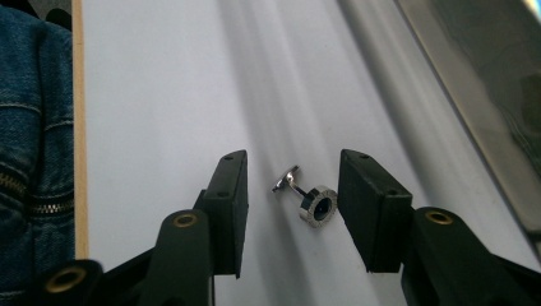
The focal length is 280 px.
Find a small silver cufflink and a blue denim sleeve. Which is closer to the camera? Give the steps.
Small silver cufflink: at (320, 200), depth ≈ 12.3 cm
Blue denim sleeve: at (36, 92), depth ≈ 17.1 cm
Comparison: 12.3 < 17.1
Closer: small silver cufflink
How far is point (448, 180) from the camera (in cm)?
13.3
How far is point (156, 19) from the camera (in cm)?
16.6
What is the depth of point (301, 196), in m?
0.129
